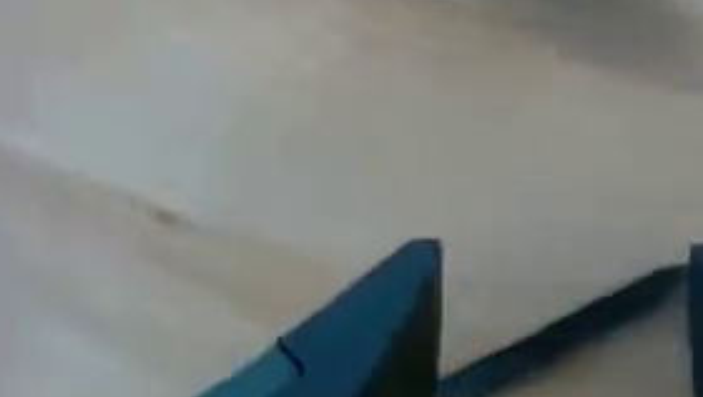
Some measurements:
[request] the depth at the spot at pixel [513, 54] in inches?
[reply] The spot at pixel [513, 54] has a depth from the camera of 4.1 in.
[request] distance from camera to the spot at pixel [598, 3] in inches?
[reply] The spot at pixel [598, 3] lies at roughly 4.0 in from the camera.
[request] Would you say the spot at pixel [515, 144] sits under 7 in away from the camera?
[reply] yes
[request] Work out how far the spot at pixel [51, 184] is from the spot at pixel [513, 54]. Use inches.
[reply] The spot at pixel [51, 184] and the spot at pixel [513, 54] sit about 2.7 in from each other.
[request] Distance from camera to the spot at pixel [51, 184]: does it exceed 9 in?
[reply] no
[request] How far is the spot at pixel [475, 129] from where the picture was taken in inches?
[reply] The spot at pixel [475, 129] has a depth from the camera of 4.1 in.
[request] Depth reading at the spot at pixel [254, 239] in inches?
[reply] The spot at pixel [254, 239] has a depth from the camera of 4.4 in.
